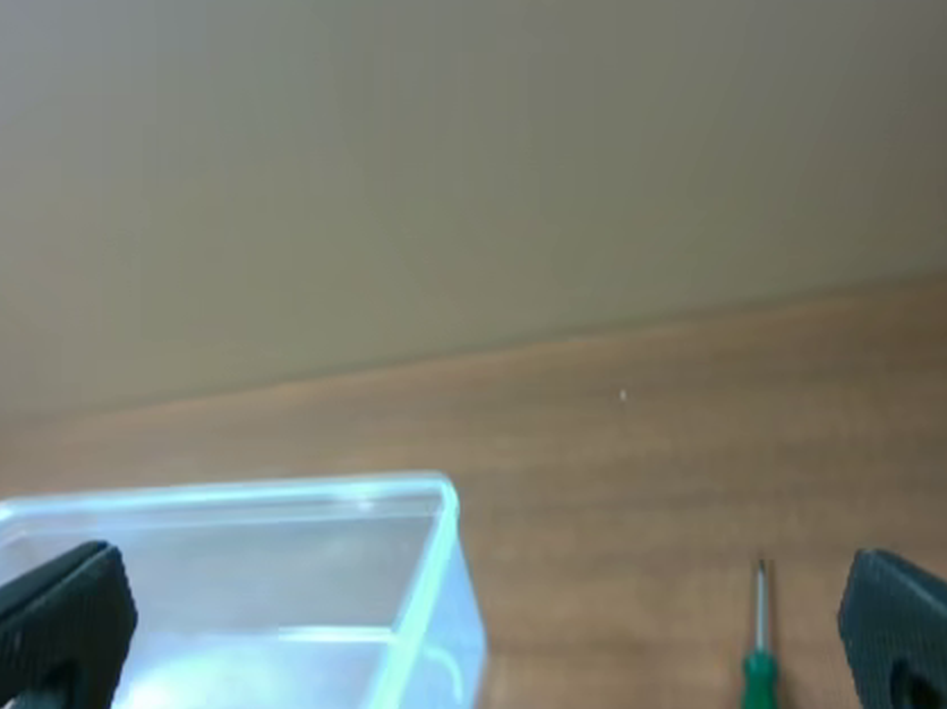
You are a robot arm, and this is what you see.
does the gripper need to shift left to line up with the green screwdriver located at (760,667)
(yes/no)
no
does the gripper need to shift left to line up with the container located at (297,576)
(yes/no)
yes
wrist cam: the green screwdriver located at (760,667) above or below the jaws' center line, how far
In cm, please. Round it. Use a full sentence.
To line the gripper up with the green screwdriver located at (760,667) in its own frame, it must move 20 centimeters down.
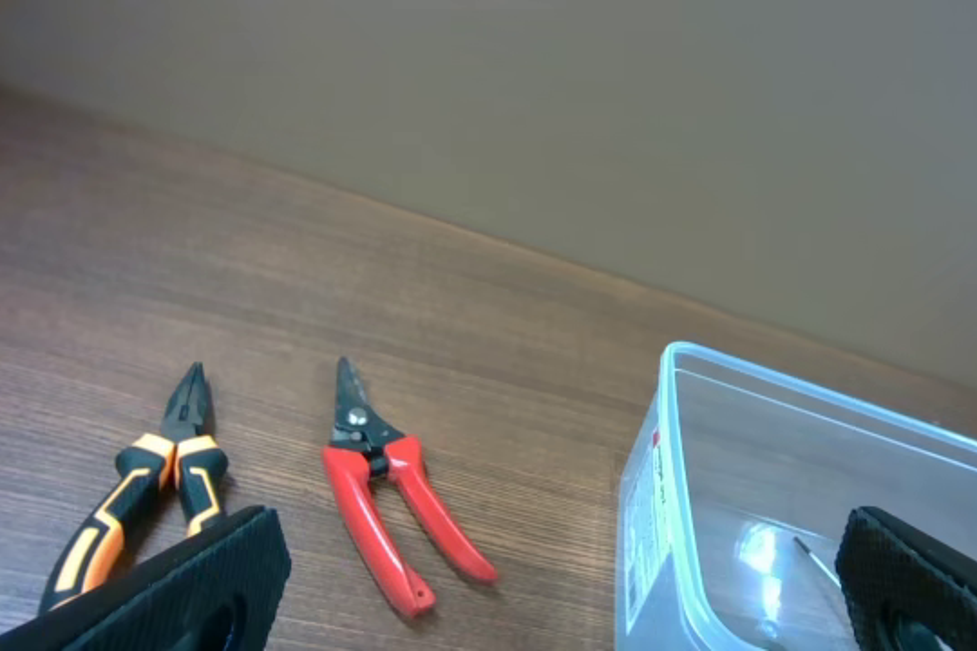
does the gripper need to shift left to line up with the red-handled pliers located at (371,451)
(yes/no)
yes
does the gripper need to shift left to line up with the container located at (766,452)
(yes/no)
no
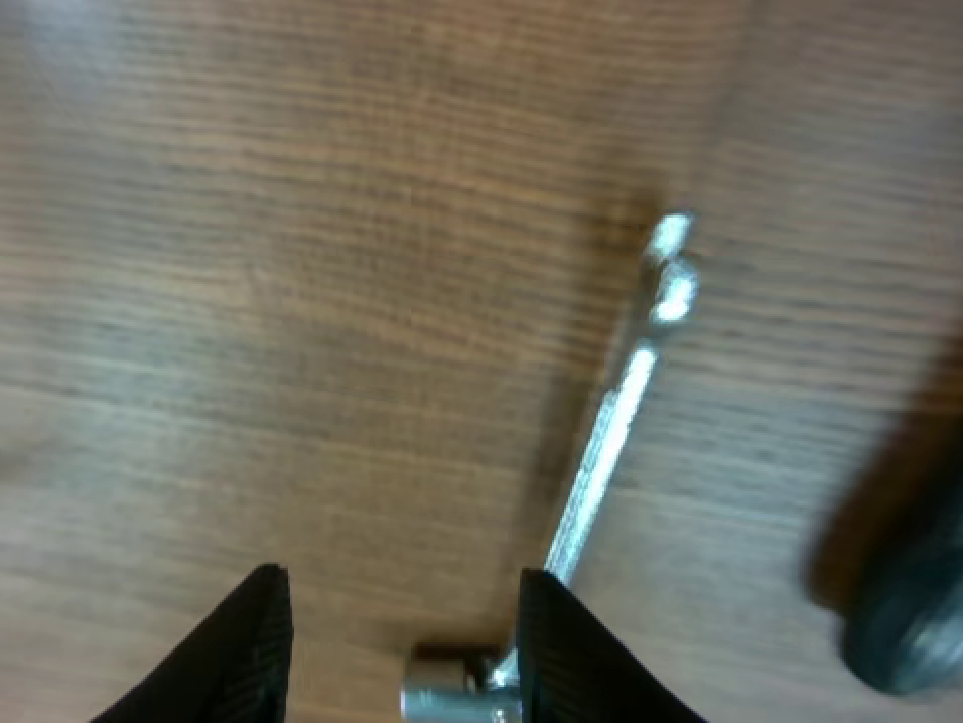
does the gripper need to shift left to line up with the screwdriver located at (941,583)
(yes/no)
no
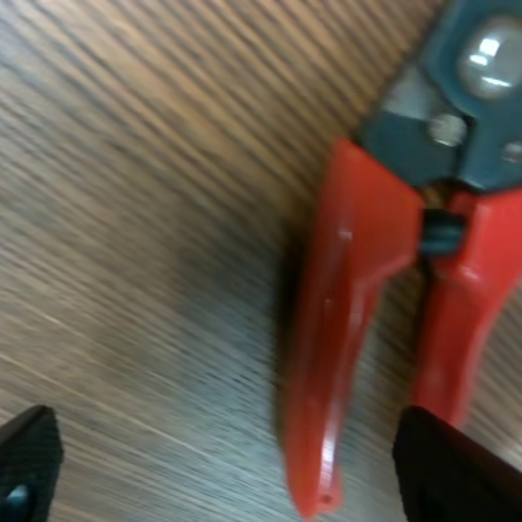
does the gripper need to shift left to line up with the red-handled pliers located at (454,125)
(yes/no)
no
